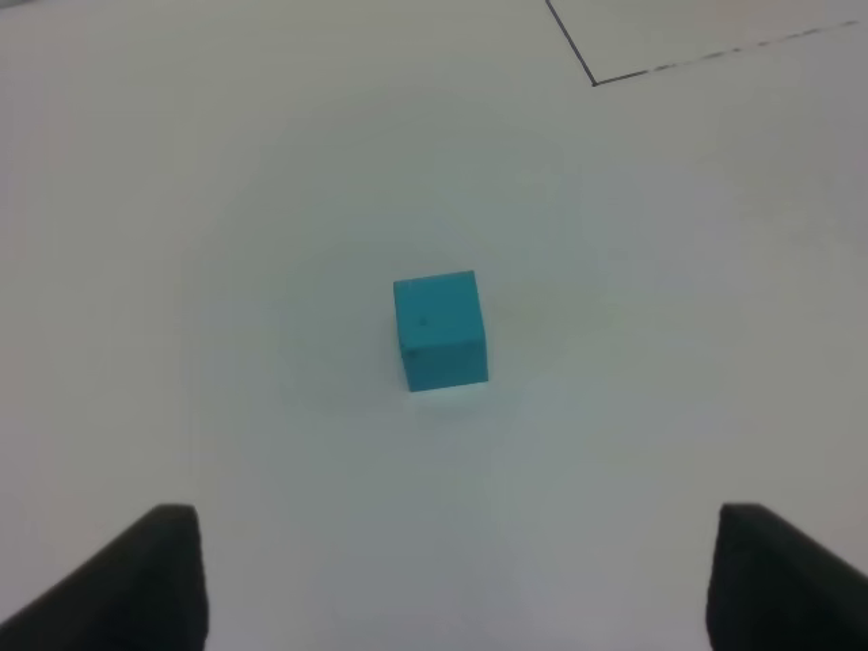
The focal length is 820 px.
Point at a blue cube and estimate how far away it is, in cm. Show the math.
Pixel: (441, 330)
Opposite edges: (433, 277), (448, 387)
Size in the image = sqrt((448 - 433)**2 + (387 - 277)**2) = 111 px
Real size ~ 5.2 cm
Depth = focal length * real size / size in the image = 820 * 5.2 / 111 = 38.4 cm
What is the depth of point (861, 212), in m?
0.43
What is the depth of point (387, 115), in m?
0.50
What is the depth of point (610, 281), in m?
0.42
